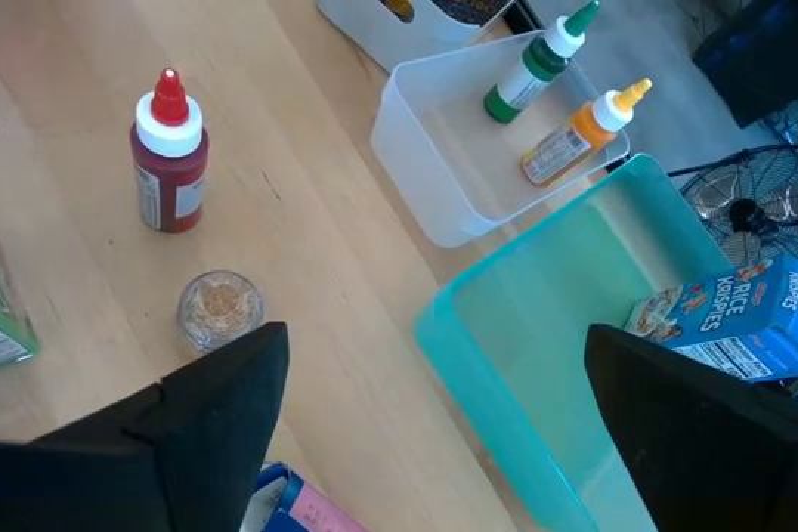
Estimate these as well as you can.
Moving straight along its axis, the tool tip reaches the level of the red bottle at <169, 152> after 12.3 cm.
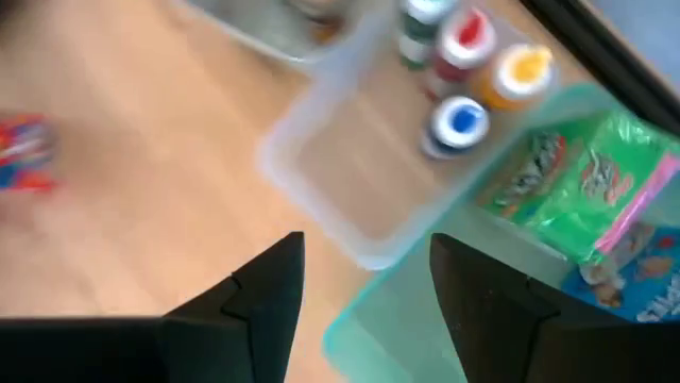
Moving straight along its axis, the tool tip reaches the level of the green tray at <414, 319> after 14.5 cm.
